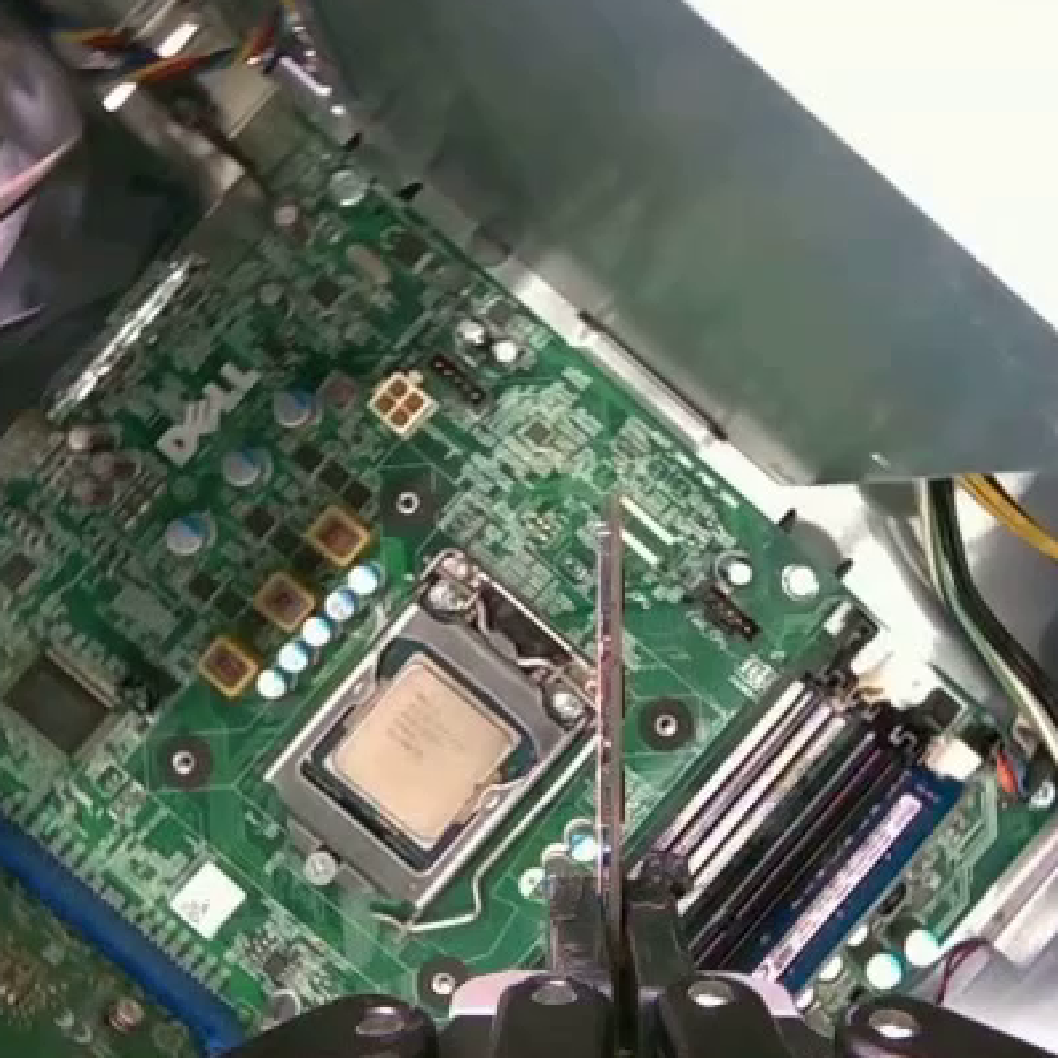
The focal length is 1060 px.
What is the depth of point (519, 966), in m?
0.23
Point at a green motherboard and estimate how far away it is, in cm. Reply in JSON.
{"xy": [288, 535], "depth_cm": 23.3}
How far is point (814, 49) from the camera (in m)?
0.09
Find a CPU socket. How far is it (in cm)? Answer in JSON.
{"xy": [429, 745], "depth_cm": 22.7}
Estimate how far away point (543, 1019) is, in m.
0.10
